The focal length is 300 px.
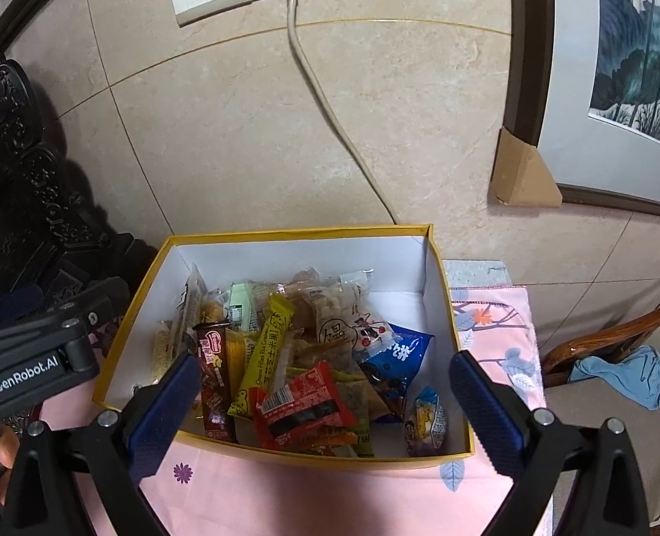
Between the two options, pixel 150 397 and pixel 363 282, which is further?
pixel 363 282

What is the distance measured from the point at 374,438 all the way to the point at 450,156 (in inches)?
12.75

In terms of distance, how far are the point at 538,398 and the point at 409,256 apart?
239 millimetres

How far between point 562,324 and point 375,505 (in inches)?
25.01

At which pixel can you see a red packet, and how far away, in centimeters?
(303, 404), 22.2 centimeters

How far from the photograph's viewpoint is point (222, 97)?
0.283 metres

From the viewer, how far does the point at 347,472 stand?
0.826ft

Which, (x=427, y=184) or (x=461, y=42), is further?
(x=427, y=184)

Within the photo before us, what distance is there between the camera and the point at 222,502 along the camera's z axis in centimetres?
23.1

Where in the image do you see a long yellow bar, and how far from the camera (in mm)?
(264, 355), 271 mm

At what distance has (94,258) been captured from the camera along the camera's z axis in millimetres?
377

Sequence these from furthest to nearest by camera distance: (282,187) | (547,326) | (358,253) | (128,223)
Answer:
(547,326) → (128,223) → (282,187) → (358,253)

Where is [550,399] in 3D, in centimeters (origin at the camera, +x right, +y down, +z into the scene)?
(47.3, 28.0, 46.6)

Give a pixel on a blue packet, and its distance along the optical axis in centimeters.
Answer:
(396, 355), 30.2 centimeters

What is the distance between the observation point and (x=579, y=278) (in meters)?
0.444

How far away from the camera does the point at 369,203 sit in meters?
0.381

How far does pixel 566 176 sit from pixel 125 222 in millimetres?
668

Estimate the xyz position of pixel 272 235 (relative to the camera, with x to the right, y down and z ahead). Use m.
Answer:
(-0.064, -0.036, 0.331)

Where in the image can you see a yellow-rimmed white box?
(437, 292)

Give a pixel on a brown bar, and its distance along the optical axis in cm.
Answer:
[214,379], 24.2 cm

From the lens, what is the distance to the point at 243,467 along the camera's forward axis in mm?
260

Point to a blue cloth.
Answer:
(622, 379)

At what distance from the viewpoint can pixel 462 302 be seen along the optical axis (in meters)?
0.378
